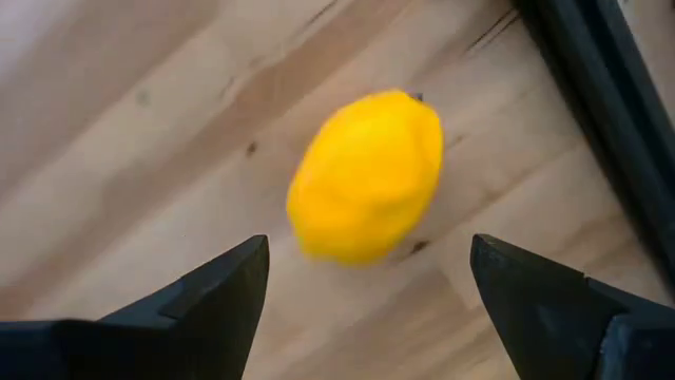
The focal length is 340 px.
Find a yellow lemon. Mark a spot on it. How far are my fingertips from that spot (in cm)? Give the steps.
Where the fingertips would meet: at (376, 249), depth: about 10.9 cm
Yellow lemon: at (366, 175), depth: about 11.4 cm
Ahead = object depth - fingertip depth = 11.4 - 10.9 = 0.5 cm
Right of the fingertips: about -0.3 cm
Down from the fingertips: about -2.3 cm
Total distance = sqrt(ahead^2 + right^2 + down^2) = sqrt(0.5^2 + (-0.3)^2 + (-2.3)^2) = 2.4 cm
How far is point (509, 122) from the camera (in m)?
0.15
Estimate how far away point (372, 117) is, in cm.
11.3
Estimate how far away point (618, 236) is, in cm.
17.2
